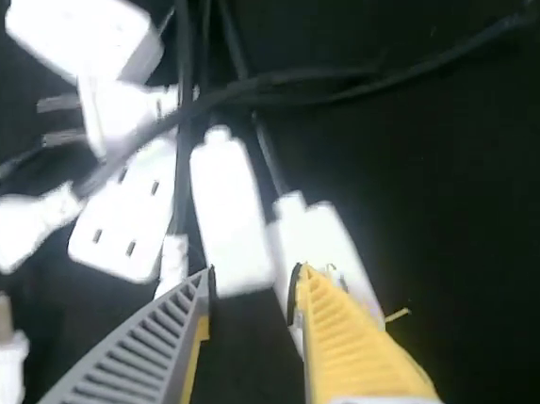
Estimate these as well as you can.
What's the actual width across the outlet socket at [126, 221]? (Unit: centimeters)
It measures about 3.0 centimeters.
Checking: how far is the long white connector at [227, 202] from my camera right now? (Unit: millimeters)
Estimated at 150 millimeters.
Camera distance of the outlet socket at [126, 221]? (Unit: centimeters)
Around 15.5 centimeters.
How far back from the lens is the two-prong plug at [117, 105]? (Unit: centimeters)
15.2 centimeters or so.
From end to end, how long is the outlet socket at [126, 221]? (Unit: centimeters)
Around 4.7 centimeters, longest side.
